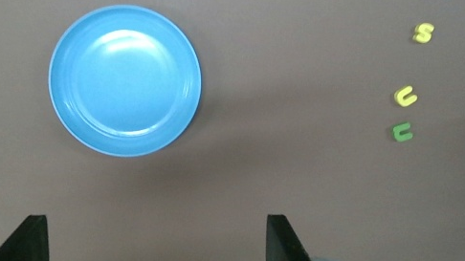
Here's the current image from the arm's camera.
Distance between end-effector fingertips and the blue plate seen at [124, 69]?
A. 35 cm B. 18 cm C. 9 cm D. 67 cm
A
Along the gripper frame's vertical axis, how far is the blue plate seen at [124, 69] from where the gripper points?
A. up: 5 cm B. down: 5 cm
A
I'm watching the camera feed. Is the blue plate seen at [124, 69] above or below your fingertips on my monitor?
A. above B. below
A
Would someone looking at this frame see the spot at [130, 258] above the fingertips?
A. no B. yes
A
